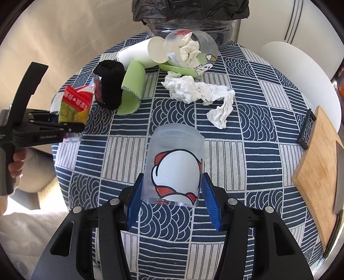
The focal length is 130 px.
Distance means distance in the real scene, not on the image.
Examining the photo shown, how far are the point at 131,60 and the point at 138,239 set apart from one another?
290 millimetres

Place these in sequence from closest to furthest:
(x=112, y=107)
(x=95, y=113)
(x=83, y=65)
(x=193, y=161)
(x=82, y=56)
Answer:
1. (x=193, y=161)
2. (x=112, y=107)
3. (x=95, y=113)
4. (x=82, y=56)
5. (x=83, y=65)

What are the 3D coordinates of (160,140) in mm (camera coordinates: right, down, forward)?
(-9, -2, 112)

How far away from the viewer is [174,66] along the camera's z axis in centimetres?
20.2

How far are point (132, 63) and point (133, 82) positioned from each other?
0.049 meters

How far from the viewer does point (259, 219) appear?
0.059 m

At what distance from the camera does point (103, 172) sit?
190mm

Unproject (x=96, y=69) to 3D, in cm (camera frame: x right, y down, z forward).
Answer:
(-12.3, -12.1, 16.8)

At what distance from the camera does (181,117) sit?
0.679 ft

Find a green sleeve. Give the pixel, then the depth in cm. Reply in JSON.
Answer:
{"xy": [131, 86], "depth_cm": 17.6}

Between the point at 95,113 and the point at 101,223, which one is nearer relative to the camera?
the point at 101,223

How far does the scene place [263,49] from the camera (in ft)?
0.953

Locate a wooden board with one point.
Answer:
(318, 159)

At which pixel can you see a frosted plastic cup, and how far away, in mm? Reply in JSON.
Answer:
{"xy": [175, 163], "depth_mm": 99}

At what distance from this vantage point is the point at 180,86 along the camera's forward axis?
159mm

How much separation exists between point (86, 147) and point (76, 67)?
1.679 ft

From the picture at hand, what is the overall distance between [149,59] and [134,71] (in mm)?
32

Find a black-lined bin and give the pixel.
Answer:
(191, 13)

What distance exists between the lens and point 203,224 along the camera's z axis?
147 millimetres

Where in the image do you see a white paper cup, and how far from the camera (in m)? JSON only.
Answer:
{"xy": [137, 53], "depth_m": 0.186}

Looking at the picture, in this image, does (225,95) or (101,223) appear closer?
(101,223)

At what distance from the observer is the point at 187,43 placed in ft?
0.640
